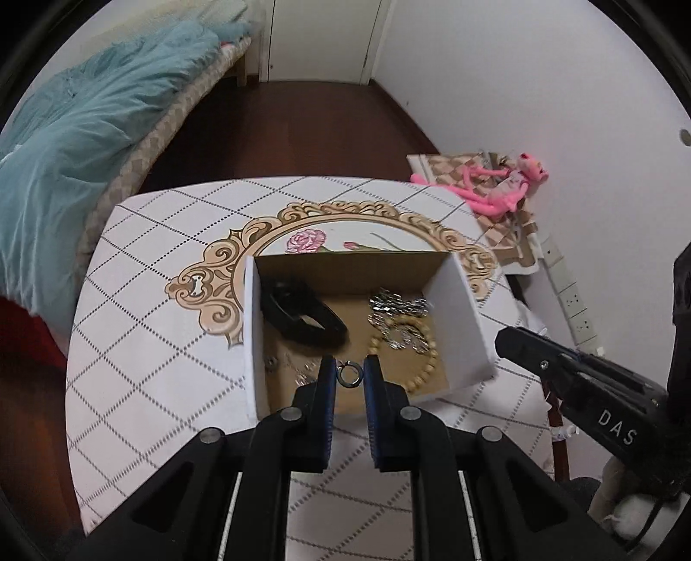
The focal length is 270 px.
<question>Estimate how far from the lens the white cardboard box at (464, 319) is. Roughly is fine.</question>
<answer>Maybe 21 cm.</answer>
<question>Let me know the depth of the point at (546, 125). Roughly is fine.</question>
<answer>54 cm or so.</answer>
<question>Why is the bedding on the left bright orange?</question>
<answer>It isn't orange; it's light blue-teal.</answer>
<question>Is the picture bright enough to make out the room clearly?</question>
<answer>Yes, though the corners are dark.</answer>
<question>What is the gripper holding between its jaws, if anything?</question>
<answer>A small silver-coloured ring</answer>
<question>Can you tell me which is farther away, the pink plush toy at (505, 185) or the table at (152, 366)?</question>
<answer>My answer is the pink plush toy.</answer>
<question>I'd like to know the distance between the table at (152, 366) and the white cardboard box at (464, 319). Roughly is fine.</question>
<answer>Best guess: 29 cm.</answer>
